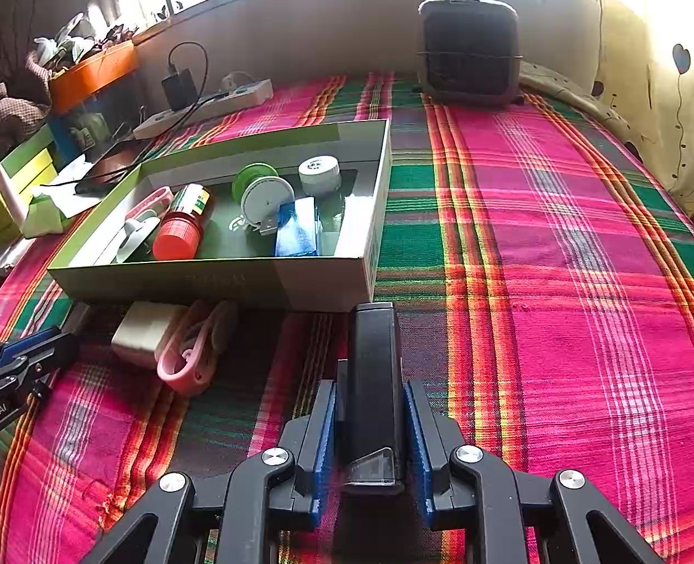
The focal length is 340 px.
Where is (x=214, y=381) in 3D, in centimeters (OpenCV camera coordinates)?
(-6.2, 4.5, 14.4)

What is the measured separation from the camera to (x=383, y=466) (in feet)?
0.293

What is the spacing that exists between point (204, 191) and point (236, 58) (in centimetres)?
49.7

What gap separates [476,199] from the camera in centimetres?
20.7

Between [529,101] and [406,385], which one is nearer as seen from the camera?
[406,385]

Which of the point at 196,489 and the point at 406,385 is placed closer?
the point at 196,489

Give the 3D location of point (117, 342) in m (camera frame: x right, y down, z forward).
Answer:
(-0.118, 0.028, 0.144)

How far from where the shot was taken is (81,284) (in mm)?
186

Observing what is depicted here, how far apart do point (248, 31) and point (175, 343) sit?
61.4cm

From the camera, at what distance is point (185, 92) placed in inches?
18.24

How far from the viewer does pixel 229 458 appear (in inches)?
4.64

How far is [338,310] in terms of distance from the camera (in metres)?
0.157

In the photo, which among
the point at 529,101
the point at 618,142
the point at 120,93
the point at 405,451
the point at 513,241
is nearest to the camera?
the point at 405,451

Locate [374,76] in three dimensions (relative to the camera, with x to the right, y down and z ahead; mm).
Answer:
(39, -335, 479)

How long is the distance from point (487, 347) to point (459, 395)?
0.084 ft

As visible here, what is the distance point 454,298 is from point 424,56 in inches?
12.55

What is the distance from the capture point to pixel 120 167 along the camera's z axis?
1.210ft

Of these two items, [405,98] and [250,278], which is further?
[405,98]

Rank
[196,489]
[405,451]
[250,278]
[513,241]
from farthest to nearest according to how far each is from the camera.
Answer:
1. [513,241]
2. [250,278]
3. [405,451]
4. [196,489]

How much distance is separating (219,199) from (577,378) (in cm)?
26.6

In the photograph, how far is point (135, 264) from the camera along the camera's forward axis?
6.15 inches

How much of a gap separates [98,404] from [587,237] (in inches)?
11.87

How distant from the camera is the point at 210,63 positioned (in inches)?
21.24
